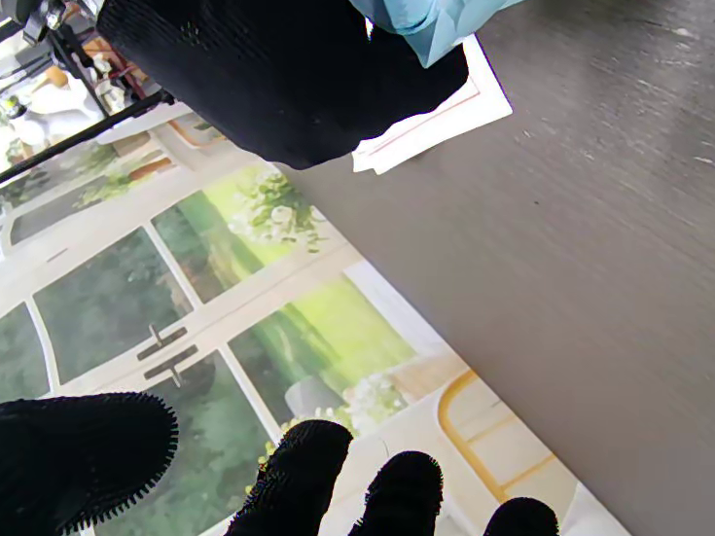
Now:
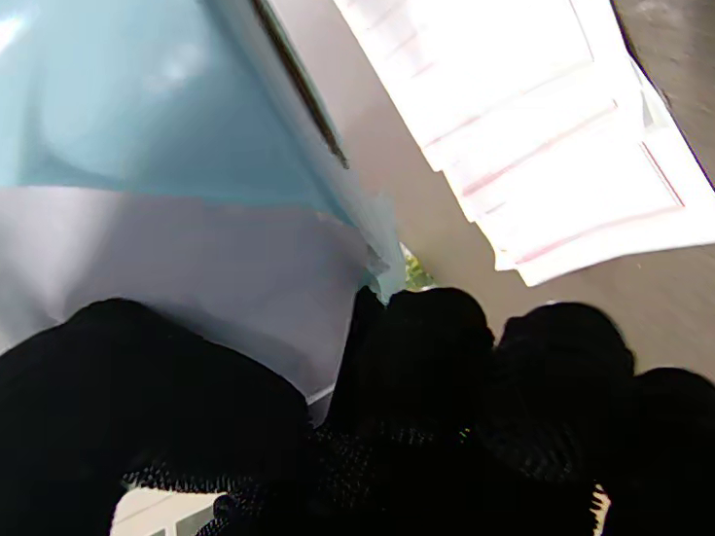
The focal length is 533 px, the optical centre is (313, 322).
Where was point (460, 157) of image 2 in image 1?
hidden
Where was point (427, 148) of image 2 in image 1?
hidden
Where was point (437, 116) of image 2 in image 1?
hidden
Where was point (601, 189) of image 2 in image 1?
hidden
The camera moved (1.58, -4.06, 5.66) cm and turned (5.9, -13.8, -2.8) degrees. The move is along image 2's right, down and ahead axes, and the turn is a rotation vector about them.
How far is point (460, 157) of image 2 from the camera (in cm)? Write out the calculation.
Match in image 1: hidden, so can't triangulate
Depth by eye ≈ 29.3 cm
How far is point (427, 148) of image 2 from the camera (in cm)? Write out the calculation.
Match in image 1: hidden, so can't triangulate
Depth by eye ≈ 30.1 cm
